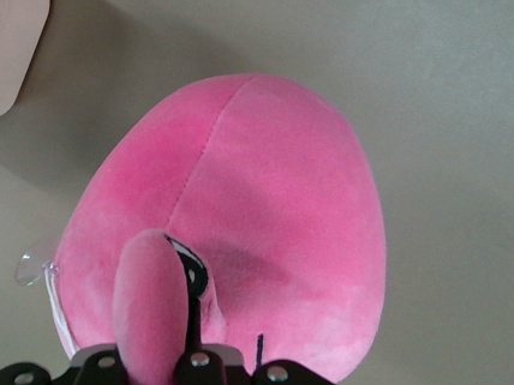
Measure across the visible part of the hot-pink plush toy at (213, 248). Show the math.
Actual span ≈ 13.4 cm
Opposite edges: (59, 299), (376, 195)
Span in the image = √((376 - 59)² + (299 - 195)²) = 334 px
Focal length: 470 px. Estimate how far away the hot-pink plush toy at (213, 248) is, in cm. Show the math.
Distance = focal length · actual span / span in the image = 470 · 13.4 / 334 = 18.9 cm
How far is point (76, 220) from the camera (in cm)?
19.3
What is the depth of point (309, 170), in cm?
18.7
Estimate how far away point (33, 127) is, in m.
0.580
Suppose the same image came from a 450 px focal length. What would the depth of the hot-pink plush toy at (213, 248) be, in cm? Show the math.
Distance = focal length · actual span / span in the image = 450 · 13.4 / 334 = 18.1 cm
